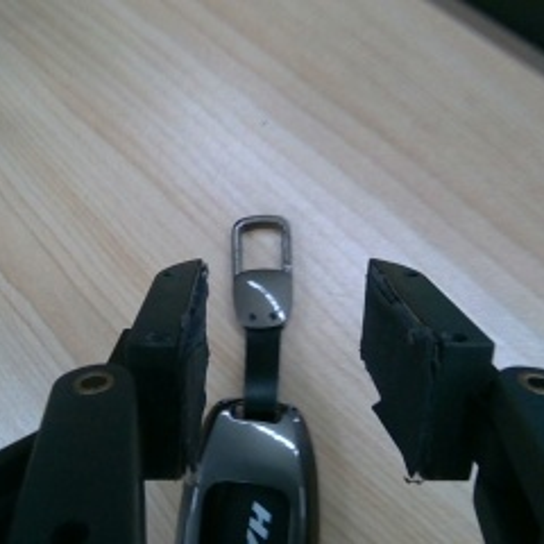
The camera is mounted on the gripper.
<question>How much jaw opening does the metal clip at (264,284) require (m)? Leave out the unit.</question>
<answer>0.020</answer>
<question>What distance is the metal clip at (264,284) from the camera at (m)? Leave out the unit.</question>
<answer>0.169</answer>
